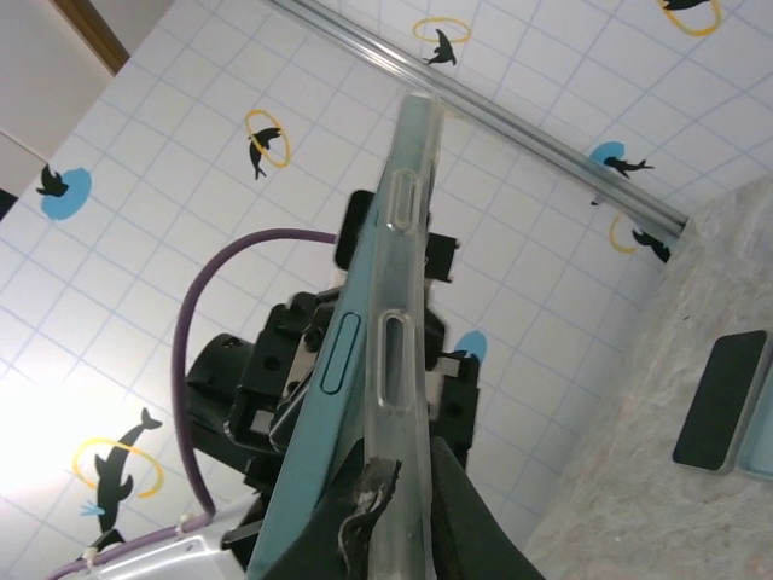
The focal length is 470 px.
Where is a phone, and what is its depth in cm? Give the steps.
Location: (739, 361)
Opposite edges: (698, 468), (750, 332)
Size in the image = √((750 − 698)² + (468 − 332)²) = 146 px
True size ≈ 14.5 cm
Depth = focal length × true size ÷ size in the image = 470 × 14.5 ÷ 146 = 46.7 cm
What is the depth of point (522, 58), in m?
0.682
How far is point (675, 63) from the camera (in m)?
0.561
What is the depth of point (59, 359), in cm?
71.8
